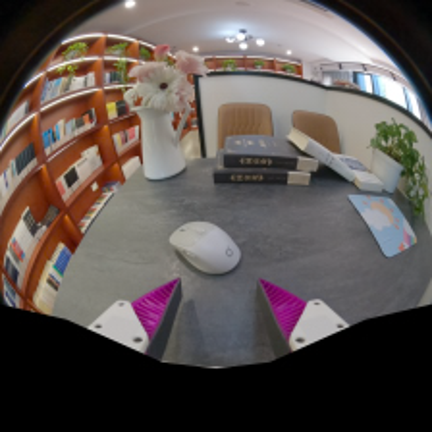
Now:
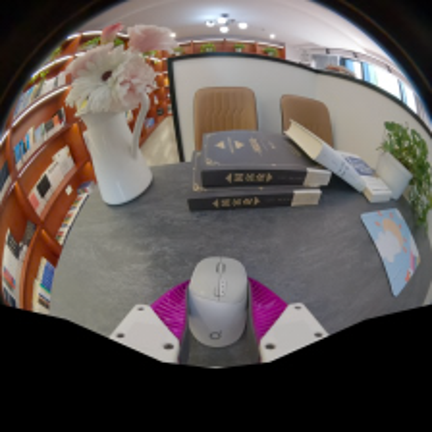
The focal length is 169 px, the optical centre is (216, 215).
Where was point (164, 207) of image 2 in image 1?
[195, 181]
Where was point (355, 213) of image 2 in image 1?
[343, 193]
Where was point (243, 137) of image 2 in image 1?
[255, 139]
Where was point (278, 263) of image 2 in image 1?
[274, 212]
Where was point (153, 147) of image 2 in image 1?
hidden
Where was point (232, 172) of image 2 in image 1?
[244, 157]
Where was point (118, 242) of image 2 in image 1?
[159, 199]
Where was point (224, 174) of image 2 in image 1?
[238, 158]
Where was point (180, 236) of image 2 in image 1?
[206, 195]
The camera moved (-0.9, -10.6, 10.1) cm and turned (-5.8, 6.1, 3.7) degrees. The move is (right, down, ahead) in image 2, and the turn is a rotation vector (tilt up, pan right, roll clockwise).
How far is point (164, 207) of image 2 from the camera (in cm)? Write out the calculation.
Same point in image 1: (195, 181)
Lens distortion: small
With the camera's turn undone = (195, 181) rotated by (5.8, -6.1, -3.7) degrees = (173, 164)
Parallax in y = 164 - 207 = -43 px
Pixels from centre = 164 - 215 = -51 px
Depth = (focal length · move down - pixels from centre · move ahead) / parallax = (169 · (-10.6) - (-51) · 10.1) / (-43) = (-1791.4 - (-515.1)) / (-43) = -1276.3 / (-43) = 29.7 cm
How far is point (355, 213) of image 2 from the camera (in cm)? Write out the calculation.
Same point in image 1: (343, 193)
Lens distortion: too large to triangulate
Estimated depth ≈ 25.9 cm
